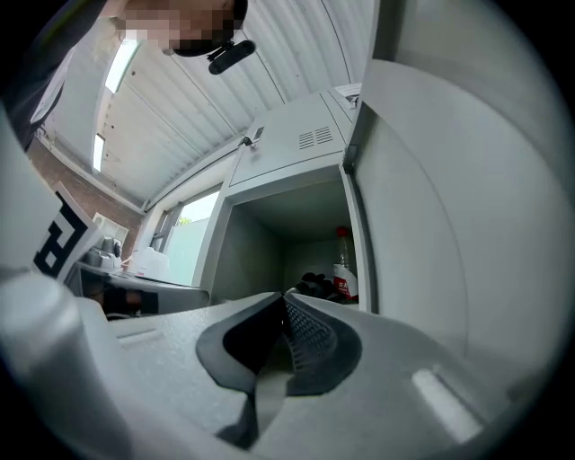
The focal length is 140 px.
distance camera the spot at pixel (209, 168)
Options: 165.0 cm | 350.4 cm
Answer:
165.0 cm
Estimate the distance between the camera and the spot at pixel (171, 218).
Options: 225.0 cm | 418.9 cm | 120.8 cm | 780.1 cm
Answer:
225.0 cm
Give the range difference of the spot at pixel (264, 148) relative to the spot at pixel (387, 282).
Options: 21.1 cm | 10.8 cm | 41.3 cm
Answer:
21.1 cm
